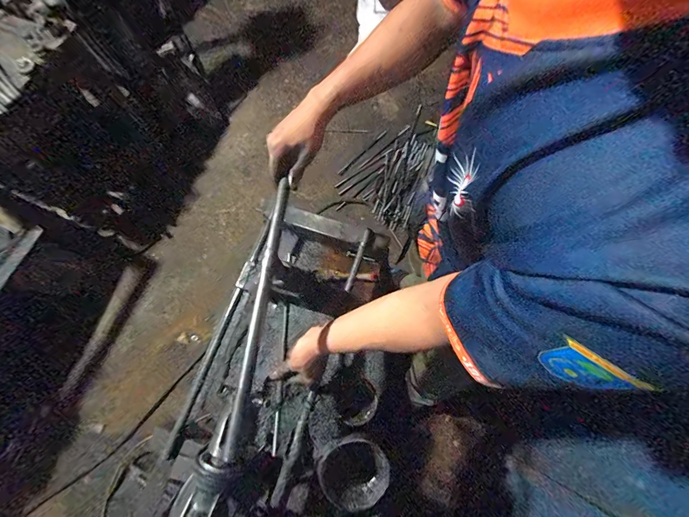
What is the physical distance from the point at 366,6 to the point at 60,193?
5.519ft

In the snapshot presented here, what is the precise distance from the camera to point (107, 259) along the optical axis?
52.29 inches

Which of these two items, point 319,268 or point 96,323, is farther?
point 96,323

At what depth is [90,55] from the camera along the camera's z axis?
1.066m

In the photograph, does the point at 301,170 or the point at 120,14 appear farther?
the point at 120,14

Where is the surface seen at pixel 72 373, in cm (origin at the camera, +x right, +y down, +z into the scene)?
(-103.0, 43.7, 119.6)

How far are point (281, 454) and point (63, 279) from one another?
122.6cm

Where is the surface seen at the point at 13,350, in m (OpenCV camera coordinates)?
(-1.161, 0.321, 1.108)

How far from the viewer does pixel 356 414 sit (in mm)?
596

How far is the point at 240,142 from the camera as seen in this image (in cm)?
160.8

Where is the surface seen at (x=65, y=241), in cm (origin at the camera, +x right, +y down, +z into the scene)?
(-109.2, -6.7, 123.5)

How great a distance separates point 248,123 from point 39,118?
0.805 metres

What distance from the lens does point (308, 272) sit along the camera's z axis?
70.4cm

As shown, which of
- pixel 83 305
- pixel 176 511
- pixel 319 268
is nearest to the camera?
pixel 176 511

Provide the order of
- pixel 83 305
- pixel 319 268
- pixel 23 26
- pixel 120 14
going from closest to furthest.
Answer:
pixel 319 268 < pixel 23 26 < pixel 120 14 < pixel 83 305

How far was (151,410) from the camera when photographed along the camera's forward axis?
1.189 metres

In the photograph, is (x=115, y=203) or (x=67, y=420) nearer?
(x=67, y=420)

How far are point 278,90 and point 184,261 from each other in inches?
39.62

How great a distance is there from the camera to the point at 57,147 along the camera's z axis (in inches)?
44.05

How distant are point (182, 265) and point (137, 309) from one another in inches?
10.09

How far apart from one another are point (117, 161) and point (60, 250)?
415 mm

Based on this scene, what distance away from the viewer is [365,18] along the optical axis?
1682 mm

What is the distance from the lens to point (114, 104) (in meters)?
1.233
